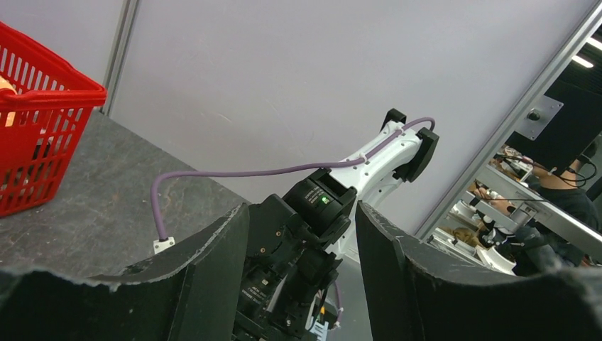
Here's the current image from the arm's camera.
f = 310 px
How much distance lies between the spot at pixel (157,30) and the spot at pixel (468,109), point to point? Answer in meters. Digits only. 0.868
In terms of depth, which comes first from the camera: the spot at pixel (336,236) or the spot at pixel (502,84)? spot at pixel (336,236)
Is the spot at pixel (437,165) less than 0.5 meters out from the lens? no
Which is closer to where the photo was taken from, the spot at pixel (157,30) or the spot at pixel (104,177)? spot at pixel (104,177)
What is the direct line distance between the spot at pixel (437,165) and the spot at pixel (104,177)? Answer in meters. Digits only. 0.819
Find the real distance, not the image one, between the spot at pixel (478,71) and the spot at pixel (336,236). Answer in meters. Digits only. 0.607
Checking: how far is the spot at pixel (468,109) from my camera right now? Answer in meters. Digits only. 0.766
